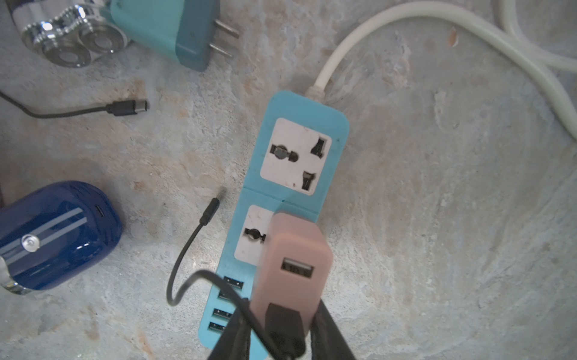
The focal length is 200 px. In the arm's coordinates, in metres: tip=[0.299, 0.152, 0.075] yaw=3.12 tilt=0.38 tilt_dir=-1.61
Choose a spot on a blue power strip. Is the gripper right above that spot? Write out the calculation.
Blue power strip: at (263, 193)
Where the gripper would land: (280, 306)
Error right in the picture ≈ -0.011 m
Error up in the picture ≈ 0.047 m
Picture right, in the arm's axes = (cos(yaw), sin(yaw)) = (cos(3.12), sin(3.12)) = (-1.000, 0.022)
Picture up, in the arm's axes = (-sin(yaw), cos(yaw)) = (-0.022, -1.000)
Move = error right × picture right + error up × picture up = -0.011 × (-1.000, 0.022) + 0.047 × (-0.022, -1.000) = (0.010, -0.047) m
Target = tip + move = (0.299, 0.152) + (0.010, -0.047) = (0.309, 0.105) m
Length of the move = √(0.010² + (-0.047)²) = 0.048 m
Lined up (within 0.02 m)? 0.048 ≥ 0.02, so no
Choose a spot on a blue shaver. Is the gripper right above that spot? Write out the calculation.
Blue shaver: at (61, 226)
Where the gripper would land: (280, 306)
Error right in the picture ≈ -0.136 m
Error up in the picture ≈ 0.027 m
Picture right, in the arm's axes = (cos(yaw), sin(yaw)) = (cos(3.12), sin(3.12)) = (-1.000, 0.022)
Picture up, in the arm's axes = (-sin(yaw), cos(yaw)) = (-0.022, -1.000)
Move = error right × picture right + error up × picture up = -0.136 × (-1.000, 0.022) + 0.027 × (-0.022, -1.000) = (0.135, -0.030) m
Target = tip + move = (0.299, 0.152) + (0.135, -0.030) = (0.434, 0.122) m
Length of the move = √(0.135² + (-0.030)²) = 0.138 m
Lined up (within 0.02 m)? 0.138 ≥ 0.02, so no
